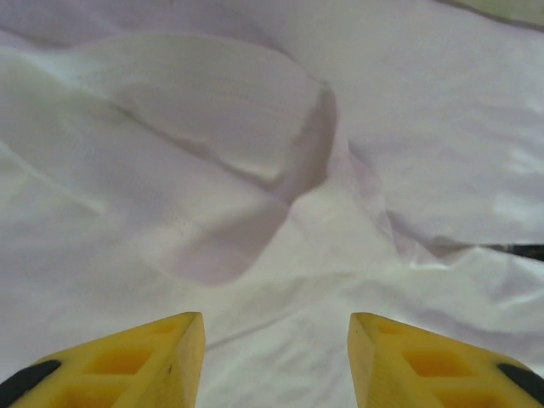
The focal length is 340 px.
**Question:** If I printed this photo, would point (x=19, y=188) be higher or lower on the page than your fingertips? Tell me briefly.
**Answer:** Point (x=19, y=188) is higher in the photo.

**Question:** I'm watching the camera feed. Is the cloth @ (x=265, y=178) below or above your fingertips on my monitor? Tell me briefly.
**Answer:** The cloth @ (x=265, y=178) appears above the fingertips in the picture.

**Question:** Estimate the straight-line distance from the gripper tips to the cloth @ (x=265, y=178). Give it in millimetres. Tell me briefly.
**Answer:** The cloth @ (x=265, y=178) sits 81 millimeters from the gripper's fingertips.

